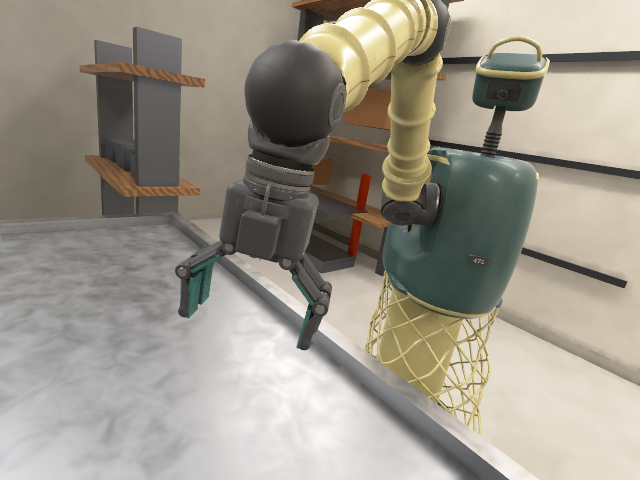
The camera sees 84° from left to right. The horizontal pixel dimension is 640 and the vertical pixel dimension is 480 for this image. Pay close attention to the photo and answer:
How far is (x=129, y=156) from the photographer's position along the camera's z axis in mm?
2565

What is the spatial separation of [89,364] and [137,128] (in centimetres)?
185.7

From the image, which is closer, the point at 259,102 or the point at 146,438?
the point at 259,102

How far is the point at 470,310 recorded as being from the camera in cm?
107.6

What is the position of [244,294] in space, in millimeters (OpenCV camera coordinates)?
(-215, 155, 1009)

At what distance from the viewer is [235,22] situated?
394.8cm

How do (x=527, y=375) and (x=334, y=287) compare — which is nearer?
(x=527, y=375)

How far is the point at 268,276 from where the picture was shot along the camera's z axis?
314.7 centimetres

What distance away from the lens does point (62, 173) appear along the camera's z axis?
3382 millimetres

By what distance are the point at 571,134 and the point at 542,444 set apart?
2.054 metres

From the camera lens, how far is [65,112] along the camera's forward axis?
10.657 ft

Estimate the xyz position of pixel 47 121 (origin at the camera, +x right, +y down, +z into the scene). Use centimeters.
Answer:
(-245.0, -106.5, 318.7)

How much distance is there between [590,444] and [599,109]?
2.084m

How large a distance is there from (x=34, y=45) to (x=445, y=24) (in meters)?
3.736

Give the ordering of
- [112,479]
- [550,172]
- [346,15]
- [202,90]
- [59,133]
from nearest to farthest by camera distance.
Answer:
[346,15], [112,479], [550,172], [59,133], [202,90]

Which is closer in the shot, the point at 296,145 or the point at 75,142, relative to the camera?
the point at 296,145

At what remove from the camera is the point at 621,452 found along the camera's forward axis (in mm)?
1787

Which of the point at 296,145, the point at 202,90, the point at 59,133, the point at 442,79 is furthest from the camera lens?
the point at 202,90

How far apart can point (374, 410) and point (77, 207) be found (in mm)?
3897

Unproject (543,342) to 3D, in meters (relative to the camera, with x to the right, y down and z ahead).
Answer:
(1.727, 0.792, 2.739)

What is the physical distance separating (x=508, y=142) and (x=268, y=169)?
10.114 feet

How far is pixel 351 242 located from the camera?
359.6 cm

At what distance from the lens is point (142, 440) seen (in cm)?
53.4
